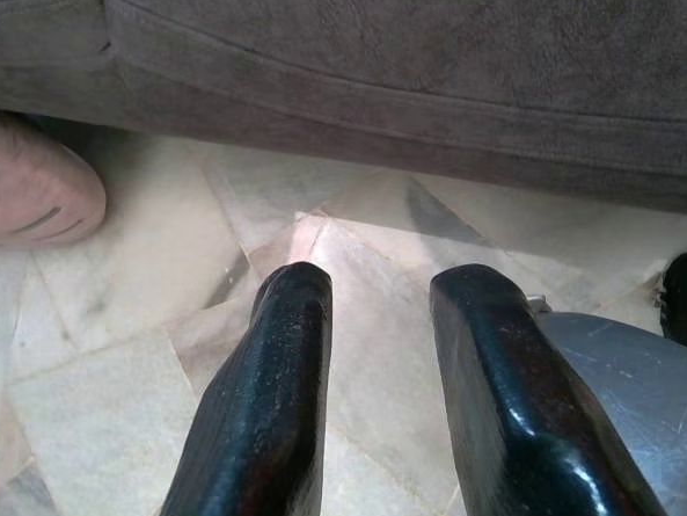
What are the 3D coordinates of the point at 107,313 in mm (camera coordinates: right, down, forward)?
(-366, 86, 726)

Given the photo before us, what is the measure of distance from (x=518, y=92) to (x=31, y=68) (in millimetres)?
321

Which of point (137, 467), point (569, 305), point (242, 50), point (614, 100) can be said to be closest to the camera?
point (614, 100)

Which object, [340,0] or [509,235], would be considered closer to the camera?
[340,0]

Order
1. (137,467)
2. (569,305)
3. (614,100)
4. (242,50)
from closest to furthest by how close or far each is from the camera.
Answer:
(614,100) < (242,50) < (569,305) < (137,467)

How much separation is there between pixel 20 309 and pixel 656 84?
875 mm

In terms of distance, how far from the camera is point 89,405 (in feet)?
2.368

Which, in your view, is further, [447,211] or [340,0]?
[447,211]

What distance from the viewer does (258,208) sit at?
69.2 cm

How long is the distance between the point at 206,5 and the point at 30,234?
0.497 meters

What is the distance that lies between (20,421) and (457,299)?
88.4cm

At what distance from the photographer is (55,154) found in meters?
0.565

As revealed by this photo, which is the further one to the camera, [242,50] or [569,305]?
[569,305]

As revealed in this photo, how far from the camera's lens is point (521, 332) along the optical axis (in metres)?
0.068

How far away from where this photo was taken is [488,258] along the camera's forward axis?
629mm

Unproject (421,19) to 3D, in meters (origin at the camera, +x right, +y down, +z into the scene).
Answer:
(0.038, -0.118, 0.227)

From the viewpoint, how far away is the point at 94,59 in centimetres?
30.4

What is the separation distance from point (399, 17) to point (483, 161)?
10.7cm

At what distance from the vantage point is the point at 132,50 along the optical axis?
288mm

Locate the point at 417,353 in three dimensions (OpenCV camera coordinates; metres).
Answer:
(0.101, 0.129, 0.638)

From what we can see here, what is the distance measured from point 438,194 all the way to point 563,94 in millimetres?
410

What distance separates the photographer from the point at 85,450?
0.719 metres

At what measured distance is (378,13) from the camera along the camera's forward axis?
0.231m
